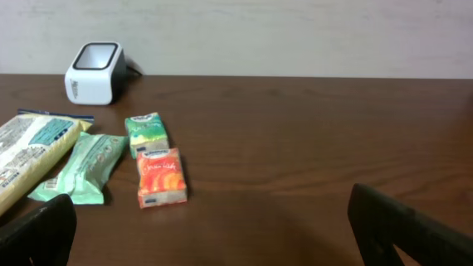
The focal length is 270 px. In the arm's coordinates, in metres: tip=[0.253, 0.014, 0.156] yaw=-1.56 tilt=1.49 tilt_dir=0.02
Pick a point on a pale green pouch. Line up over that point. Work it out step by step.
Pale green pouch: at (80, 180)
Where the gripper would land: below the picture
Offset right in the picture: about -0.138 m
Offset up in the picture: about 0.153 m
Picture right, in the arm's axes = (cos(yaw), sin(yaw)) = (cos(-1.56), sin(-1.56)) = (0.011, -1.000)
Picture up, in the arm's axes = (-sin(yaw), cos(yaw)) = (1.000, 0.011)
Move = offset right * picture right + offset up * picture up = -0.138 * (0.011, -1.000) + 0.153 * (1.000, 0.011) = (0.151, 0.140) m
New position = tip + move = (0.253, 0.014) + (0.151, 0.140) = (0.404, 0.154) m
Length of the move = sqrt(0.151^2 + 0.140^2) = 0.206 m
Lined up before the move (within 0.02 m)? 0.206 >= 0.02, so no
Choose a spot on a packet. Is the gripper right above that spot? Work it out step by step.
Packet: at (162, 191)
Where the gripper would land: below the picture
Offset right in the picture: about -0.049 m
Offset up in the picture: about 0.145 m
Picture right, in the arm's axes = (cos(yaw), sin(yaw)) = (cos(-1.56), sin(-1.56)) = (0.011, -1.000)
Picture up, in the arm's axes = (-sin(yaw), cos(yaw)) = (1.000, 0.011)
Move = offset right * picture right + offset up * picture up = -0.049 * (0.011, -1.000) + 0.145 * (1.000, 0.011) = (0.144, 0.051) m
New position = tip + move = (0.253, 0.014) + (0.144, 0.051) = (0.397, 0.065) m
Length of the move = sqrt(0.144^2 + 0.051^2) = 0.153 m
Lined up (within 0.02 m)? 0.153 >= 0.02, so no
